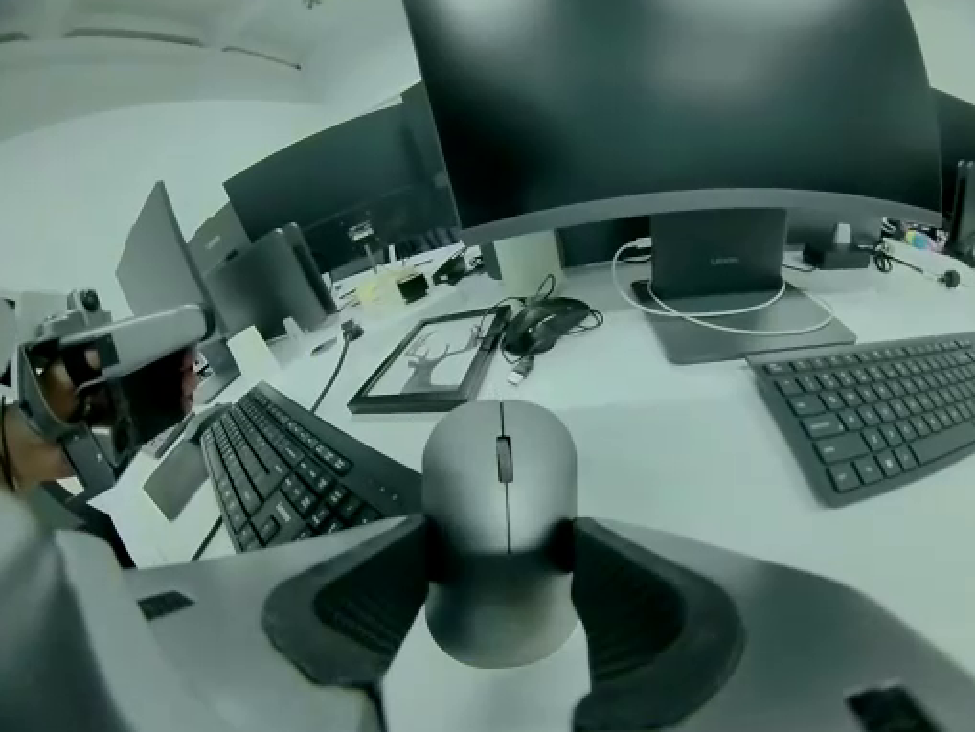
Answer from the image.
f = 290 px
the mouse at (541, 322) distance from viewpoint - 30.6 centimetres
the mouse at (541, 322) estimated length - 9.8 centimetres
